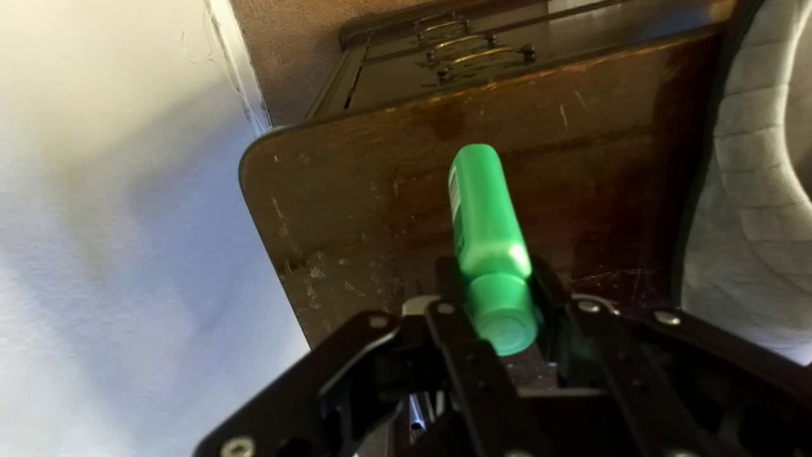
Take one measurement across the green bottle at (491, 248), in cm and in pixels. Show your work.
True size: about 2.3 cm
Edge pixels: (456, 256), (524, 242)
Size in the image = sqrt((524 - 456)^2 + (256 - 242)^2) = 69 px
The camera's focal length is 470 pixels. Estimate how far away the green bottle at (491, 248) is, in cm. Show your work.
Depth = focal length * true size / size in the image = 470 * 2.3 / 69 = 15.7 cm
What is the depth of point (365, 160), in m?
0.27
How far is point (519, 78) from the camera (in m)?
0.25
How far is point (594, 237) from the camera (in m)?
0.30
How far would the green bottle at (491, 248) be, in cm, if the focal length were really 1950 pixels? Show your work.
Depth = focal length * true size / size in the image = 1950 * 2.3 / 69 = 65.0 cm
